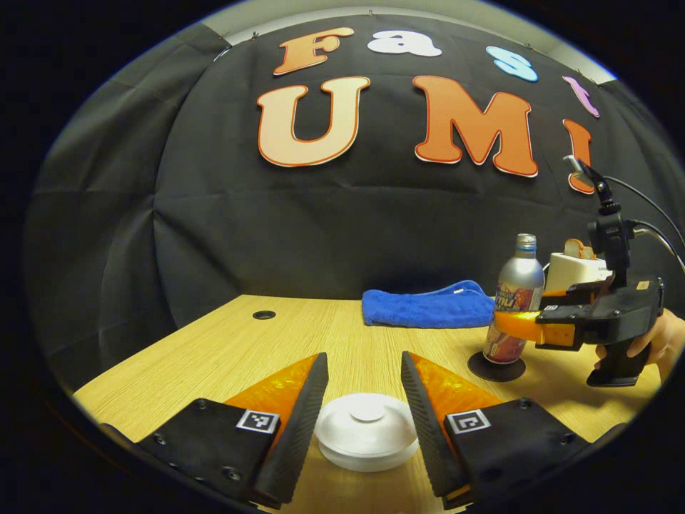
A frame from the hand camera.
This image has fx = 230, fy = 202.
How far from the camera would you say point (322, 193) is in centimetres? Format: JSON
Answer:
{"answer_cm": 53.5}
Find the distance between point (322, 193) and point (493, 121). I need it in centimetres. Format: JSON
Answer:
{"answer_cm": 50.2}
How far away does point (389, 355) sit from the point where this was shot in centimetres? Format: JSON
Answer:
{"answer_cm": 32.8}
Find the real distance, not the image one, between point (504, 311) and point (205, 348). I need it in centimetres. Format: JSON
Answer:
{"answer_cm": 46.4}
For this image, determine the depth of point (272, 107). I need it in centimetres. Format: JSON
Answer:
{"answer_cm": 48.8}
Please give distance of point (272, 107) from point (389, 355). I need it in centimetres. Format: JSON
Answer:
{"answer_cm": 72.9}
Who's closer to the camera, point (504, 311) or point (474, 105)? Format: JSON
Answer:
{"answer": "point (504, 311)"}
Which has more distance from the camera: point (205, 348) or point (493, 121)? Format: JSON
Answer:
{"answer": "point (493, 121)"}
